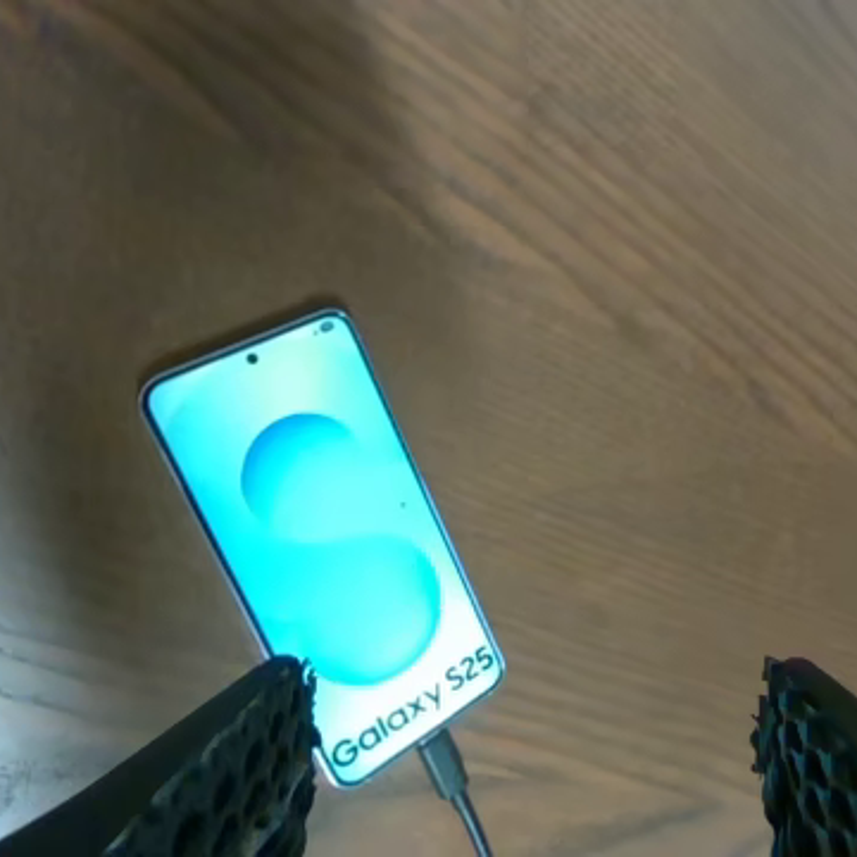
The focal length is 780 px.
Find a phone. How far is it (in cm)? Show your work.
Pixel: (270, 417)
Endpoints: (237, 347), (430, 732)
Span in pixels = √((430 − 237)² + (732 − 347)²) = 431 px
Actual span ≈ 14.3 cm
Distance = focal length × actual span ÷ span in pixels = 780 × 14.3 ÷ 431 = 25.9 cm
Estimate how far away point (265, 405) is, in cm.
23.9
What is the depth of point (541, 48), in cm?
31.0
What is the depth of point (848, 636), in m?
0.40
